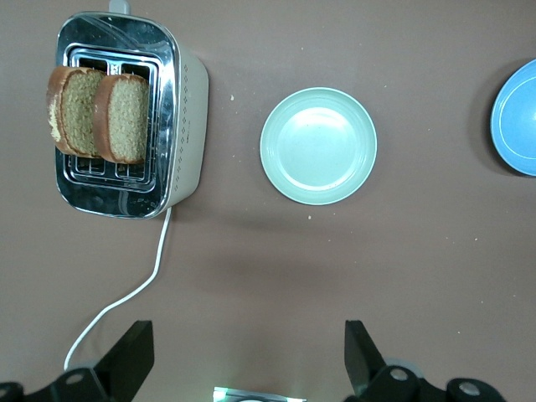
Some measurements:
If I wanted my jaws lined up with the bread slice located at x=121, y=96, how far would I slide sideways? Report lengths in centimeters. left 16.1 cm
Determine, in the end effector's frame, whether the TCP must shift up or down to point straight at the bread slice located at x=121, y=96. up
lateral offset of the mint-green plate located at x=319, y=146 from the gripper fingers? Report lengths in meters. right 0.095 m
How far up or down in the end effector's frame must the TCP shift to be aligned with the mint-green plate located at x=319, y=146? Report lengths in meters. up 0.129 m
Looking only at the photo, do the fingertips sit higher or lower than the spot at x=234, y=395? higher
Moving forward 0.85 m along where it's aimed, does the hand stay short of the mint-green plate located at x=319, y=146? no
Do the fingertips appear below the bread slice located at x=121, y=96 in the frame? yes
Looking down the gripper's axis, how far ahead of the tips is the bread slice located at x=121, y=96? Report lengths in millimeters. 222 mm
